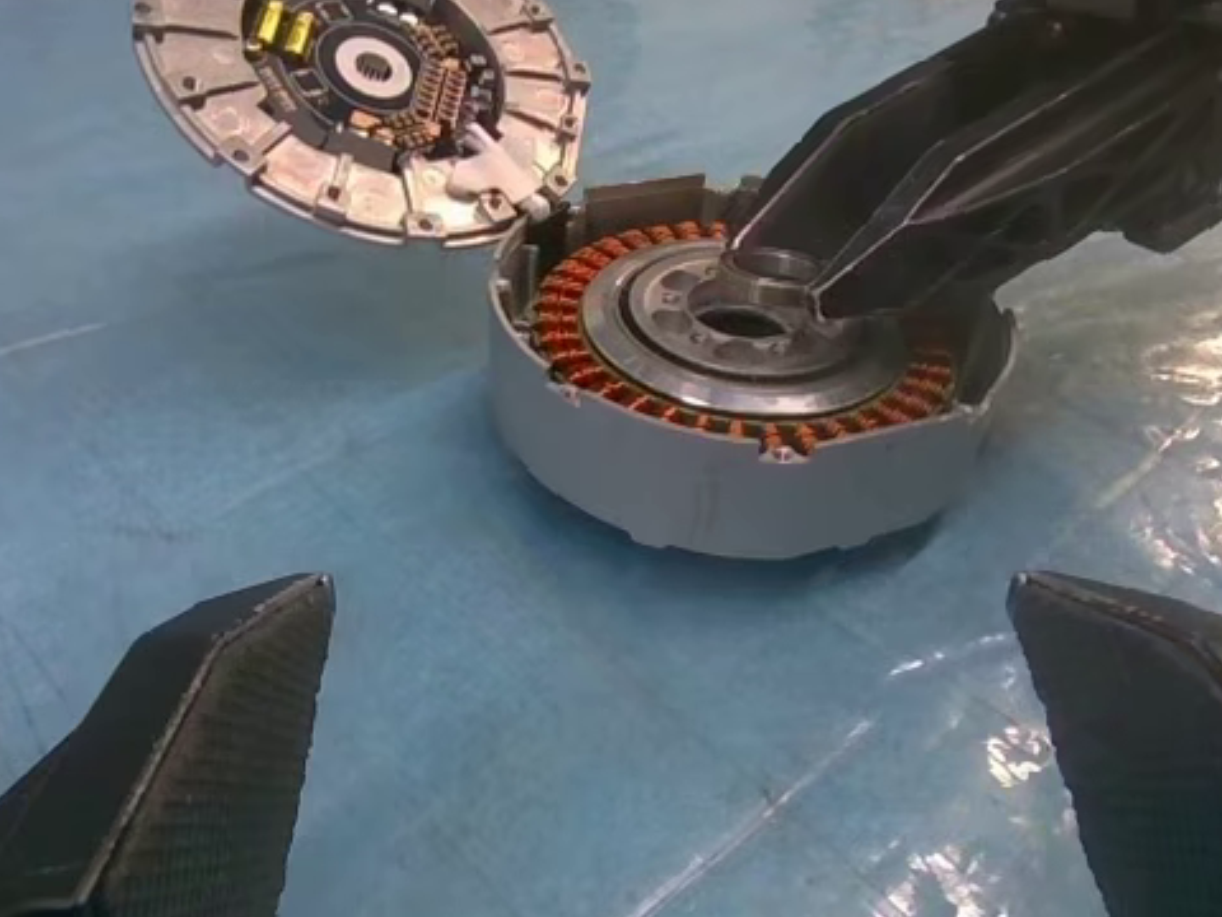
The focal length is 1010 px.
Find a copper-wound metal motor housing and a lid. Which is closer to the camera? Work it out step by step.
Copper-wound metal motor housing: at (724, 439), depth ~ 15.1 cm
Lid: at (344, 52), depth ~ 20.1 cm
Depths: 15.1 < 20.1
Answer: copper-wound metal motor housing
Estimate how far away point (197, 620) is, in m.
0.084
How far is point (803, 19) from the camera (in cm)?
41.2
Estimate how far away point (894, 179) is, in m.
0.190
